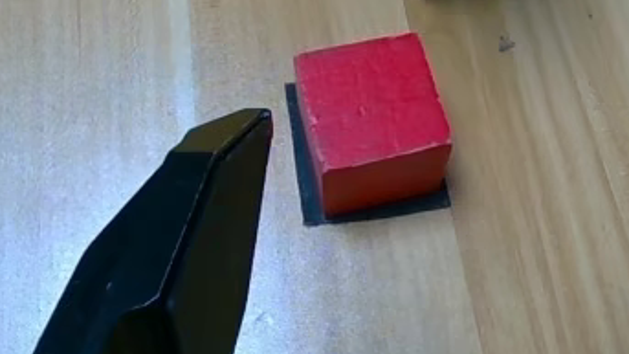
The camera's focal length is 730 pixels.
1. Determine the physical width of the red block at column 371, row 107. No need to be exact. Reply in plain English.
To grasp the red block at column 371, row 107, the gripper must open about 4 centimeters.
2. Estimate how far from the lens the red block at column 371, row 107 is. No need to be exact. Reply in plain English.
Relative to the camera, the red block at column 371, row 107 sits at a depth of 22 centimeters.
